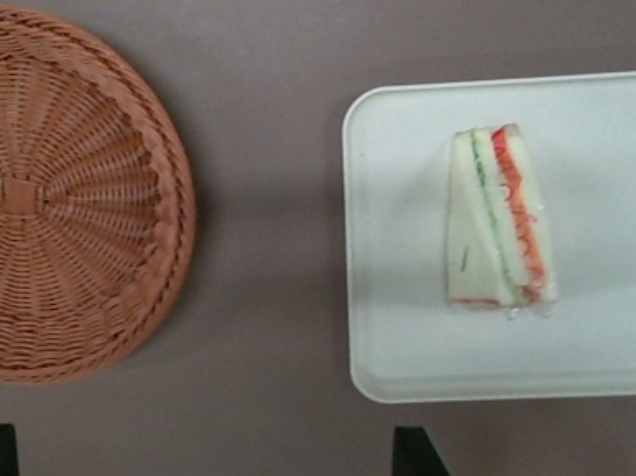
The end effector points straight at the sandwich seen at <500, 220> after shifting 0.186 m right and 0.012 m up.
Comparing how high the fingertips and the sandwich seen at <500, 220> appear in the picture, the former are lower.
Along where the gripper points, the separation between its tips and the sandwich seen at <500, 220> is 0.291 m.
